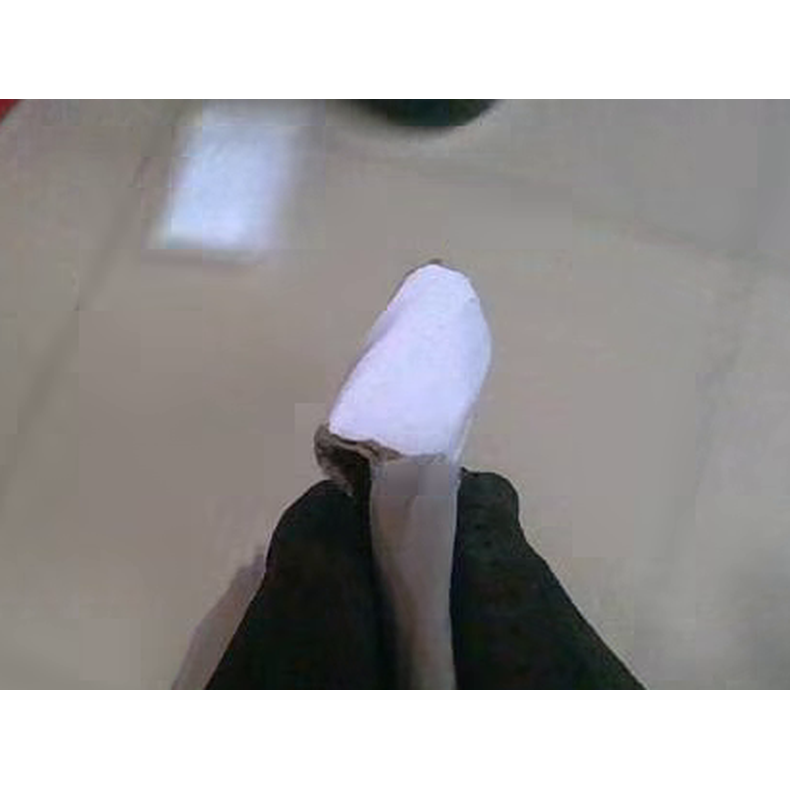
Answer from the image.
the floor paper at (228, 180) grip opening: 4.7 inches
